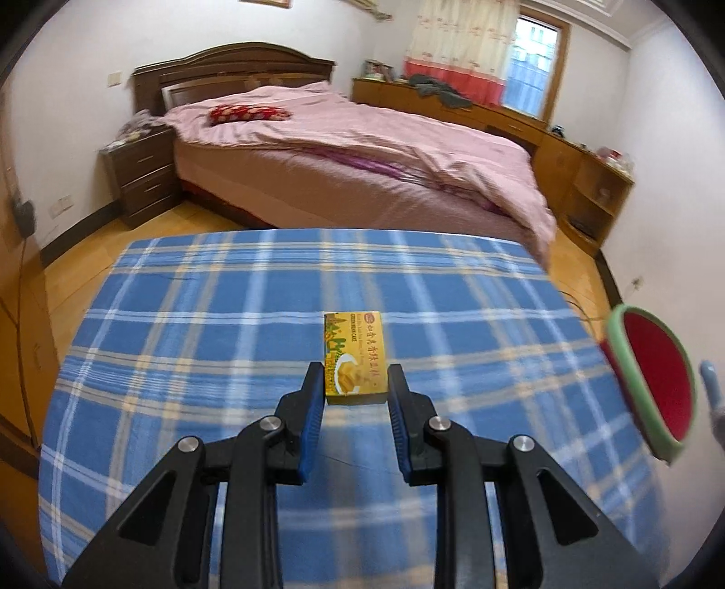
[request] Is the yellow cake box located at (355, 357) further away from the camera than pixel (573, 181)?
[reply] No.
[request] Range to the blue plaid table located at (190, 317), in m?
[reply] 0.206 m.
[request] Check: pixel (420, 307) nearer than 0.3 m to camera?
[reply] Yes.
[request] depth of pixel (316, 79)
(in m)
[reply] 2.091 m.
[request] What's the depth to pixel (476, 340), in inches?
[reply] 8.9 in.
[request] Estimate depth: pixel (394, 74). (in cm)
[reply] 263.7 cm.
